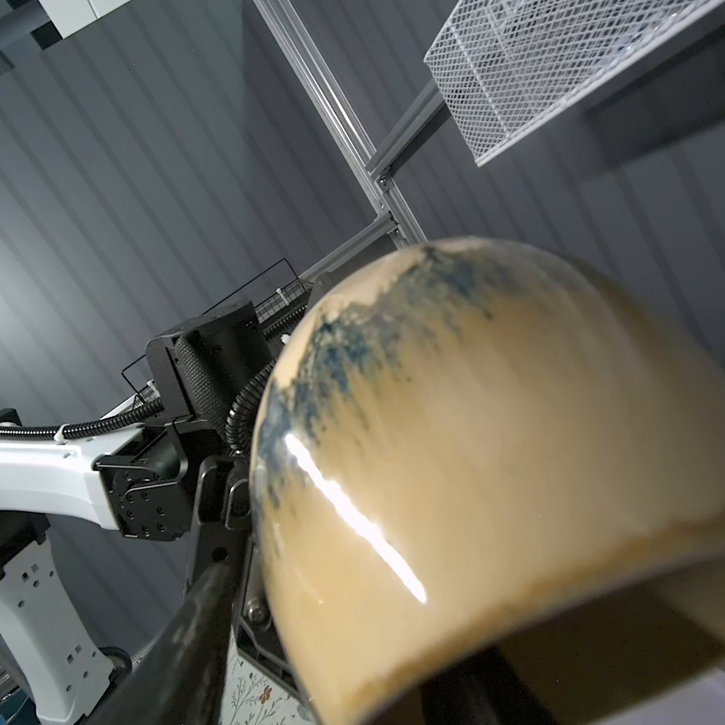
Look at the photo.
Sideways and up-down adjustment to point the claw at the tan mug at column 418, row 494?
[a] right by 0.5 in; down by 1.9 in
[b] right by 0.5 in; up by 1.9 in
b

